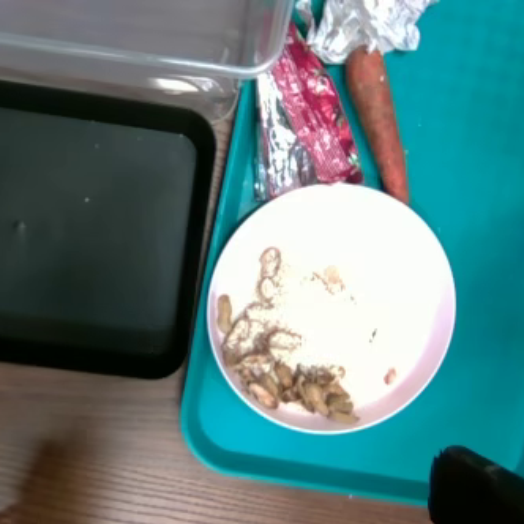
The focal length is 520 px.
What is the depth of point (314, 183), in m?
0.37
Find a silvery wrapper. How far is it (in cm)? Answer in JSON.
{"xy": [371, 24], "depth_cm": 34.9}
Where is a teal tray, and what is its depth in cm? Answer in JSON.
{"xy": [501, 84], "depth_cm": 38.9}
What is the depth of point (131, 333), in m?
0.39
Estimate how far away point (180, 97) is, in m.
0.35
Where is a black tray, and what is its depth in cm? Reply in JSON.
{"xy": [3, 198], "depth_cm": 37.5}
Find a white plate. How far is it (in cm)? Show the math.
Position in the image: (340, 226)
Opposite edges: (207, 309), (453, 309)
Apparent size = 453 - 207 = 246 px
True size ≈ 18.6 cm
Distance from the camera = focal length * true size / apparent size = 520 * 18.6 / 246 = 39.3 cm
